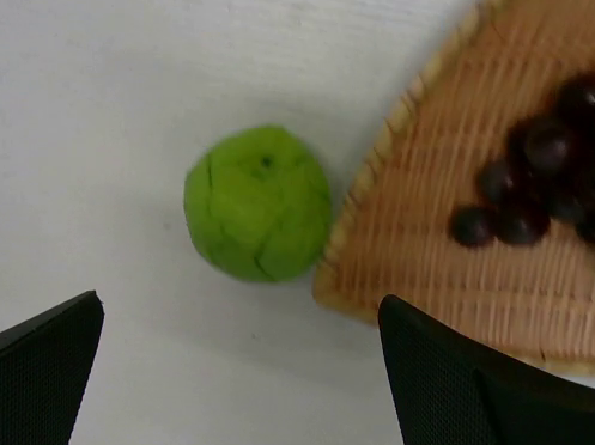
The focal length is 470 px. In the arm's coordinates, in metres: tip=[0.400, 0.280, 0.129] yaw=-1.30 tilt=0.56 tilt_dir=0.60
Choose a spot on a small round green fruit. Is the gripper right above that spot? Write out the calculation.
Small round green fruit: at (259, 203)
Going straight down, the gripper lands at: (266, 251)
Gap right in the picture ≈ -0.003 m
Gap up in the picture ≈ 0.020 m
Picture right, in the arm's axes = (cos(yaw), sin(yaw)) = (cos(-1.30), sin(-1.30)) = (0.267, -0.964)
Picture up, in the arm's axes = (-sin(yaw), cos(yaw)) = (0.964, 0.267)
Move = gap right × picture right + gap up × picture up = -0.003 × (0.267, -0.964) + 0.020 × (0.964, 0.267) = (0.018, 0.008) m
Target = tip + move = (0.400, 0.280) + (0.018, 0.008) = (0.418, 0.288) m
Length of the move = √(0.018² + 0.008²) = 0.01970 m
Lined up (within 0.02 m)? 0.01970 < 0.02, so yes
